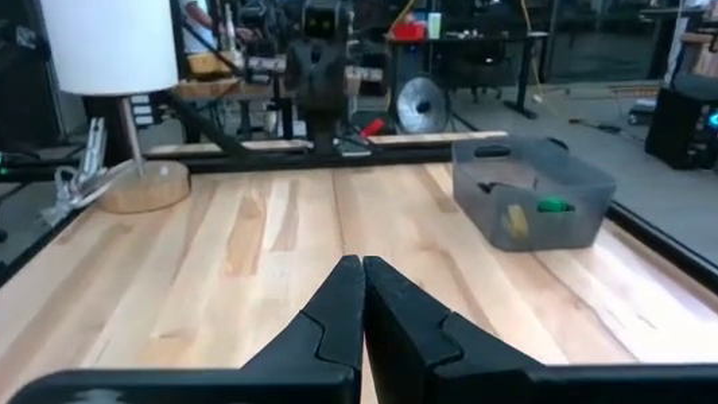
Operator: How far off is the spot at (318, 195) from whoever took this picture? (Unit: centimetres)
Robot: Roughly 66.6 cm from the viewpoint.
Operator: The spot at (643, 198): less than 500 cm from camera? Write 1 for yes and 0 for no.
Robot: 1
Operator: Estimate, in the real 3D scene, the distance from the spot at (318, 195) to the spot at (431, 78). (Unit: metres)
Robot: Somewhere around 2.847 m.
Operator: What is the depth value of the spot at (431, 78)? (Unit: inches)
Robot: It's 129.9 in away.
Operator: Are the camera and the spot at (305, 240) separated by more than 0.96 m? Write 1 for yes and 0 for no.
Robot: 0
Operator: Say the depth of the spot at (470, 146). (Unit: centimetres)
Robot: It's 66.8 cm away.
